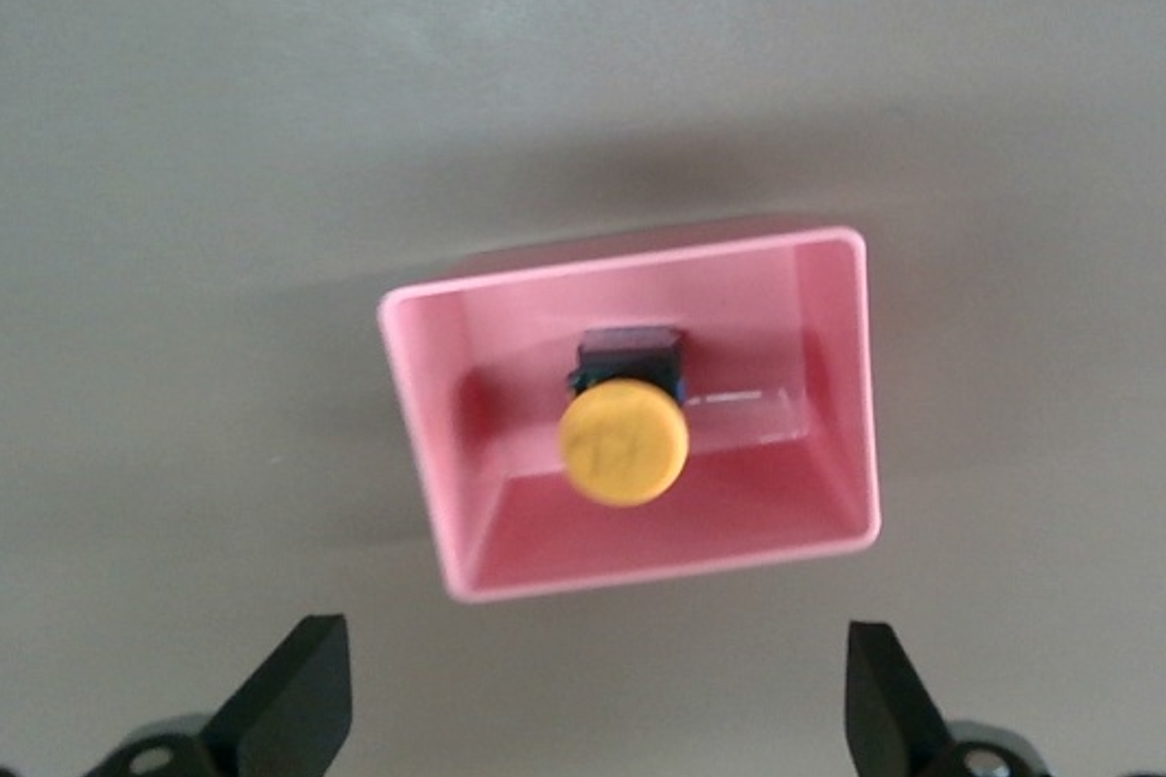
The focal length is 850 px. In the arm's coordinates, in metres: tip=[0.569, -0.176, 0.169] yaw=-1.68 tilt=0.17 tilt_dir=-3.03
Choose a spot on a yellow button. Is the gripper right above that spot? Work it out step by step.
Yellow button: at (624, 438)
Going straight down, the gripper lands at: (610, 447)
Error right in the picture ≈ 0.004 m
Error up in the picture ≈ 0.002 m
Picture right, in the arm's axes = (cos(yaw), sin(yaw)) = (cos(-1.68), sin(-1.68)) = (-0.109, -0.994)
Picture up, in the arm's axes = (-sin(yaw), cos(yaw)) = (0.994, -0.109)
Move = error right · picture right + error up · picture up = 0.004 · (-0.109, -0.994) + 0.002 · (0.994, -0.109) = (0.002, -0.004) m
New position = tip + move = (0.569, -0.176) + (0.002, -0.004) = (0.571, -0.180) m
Distance to move = √(0.002² + (-0.004)²) = 0.004 m
Lined up (within 0.02 m)? 0.004 < 0.02, so yes
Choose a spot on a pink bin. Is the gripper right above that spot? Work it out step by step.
Pink bin: at (766, 296)
Going straight down, the gripper lands at: (610, 447)
Error right in the picture ≈ 0.060 m
Error up in the picture ≈ 0.026 m
Picture right, in the arm's axes = (cos(yaw), sin(yaw)) = (cos(-1.68), sin(-1.68)) = (-0.109, -0.994)
Picture up, in the arm's axes = (-sin(yaw), cos(yaw)) = (0.994, -0.109)
Move = error right · picture right + error up · picture up = 0.060 · (-0.109, -0.994) + 0.026 · (0.994, -0.109) = (0.019, -0.062) m
New position = tip + move = (0.569, -0.176) + (0.019, -0.062) = (0.588, -0.238) m
Distance to move = √(0.019² + (-0.062)²) = 0.065 m
Lined up (within 0.02 m)? 0.065 ≥ 0.02, so no
